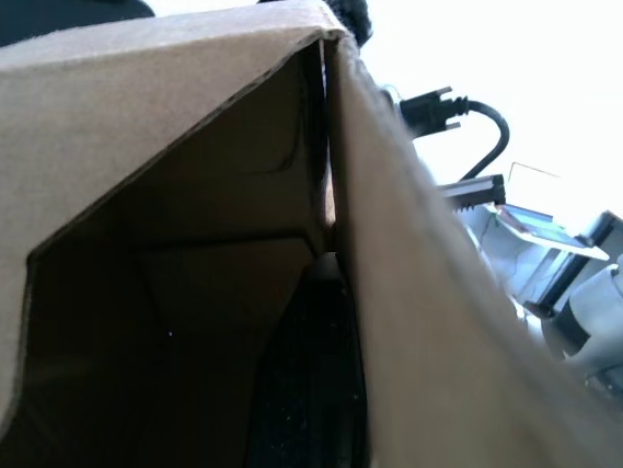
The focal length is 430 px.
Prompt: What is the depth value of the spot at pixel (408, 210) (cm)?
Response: 5.9

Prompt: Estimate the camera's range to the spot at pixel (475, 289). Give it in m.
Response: 0.046

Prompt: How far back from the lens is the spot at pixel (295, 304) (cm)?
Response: 7.7

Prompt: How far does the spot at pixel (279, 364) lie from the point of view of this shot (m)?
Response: 0.065

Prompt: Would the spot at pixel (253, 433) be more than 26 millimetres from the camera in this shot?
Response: yep

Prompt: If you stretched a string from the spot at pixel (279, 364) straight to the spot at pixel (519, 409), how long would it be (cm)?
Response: 3.7

